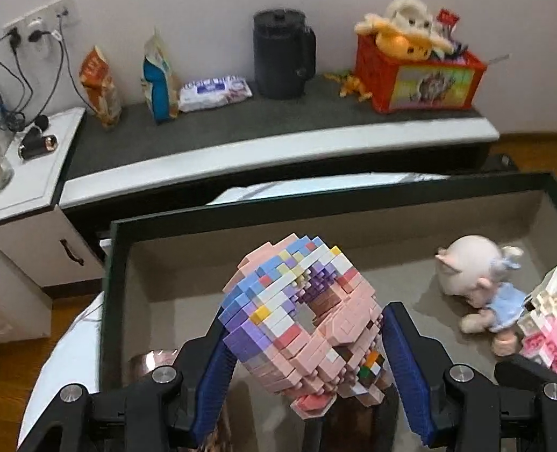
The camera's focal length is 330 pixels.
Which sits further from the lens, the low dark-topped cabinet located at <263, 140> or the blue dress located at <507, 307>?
The low dark-topped cabinet

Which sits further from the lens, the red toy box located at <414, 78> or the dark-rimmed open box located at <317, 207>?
The red toy box

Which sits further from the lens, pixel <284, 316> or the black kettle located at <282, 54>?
The black kettle located at <282, 54>

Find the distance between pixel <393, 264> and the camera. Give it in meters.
0.196m

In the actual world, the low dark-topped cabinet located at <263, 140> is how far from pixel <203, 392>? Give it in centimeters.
71.2cm

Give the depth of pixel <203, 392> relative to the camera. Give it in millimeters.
75mm

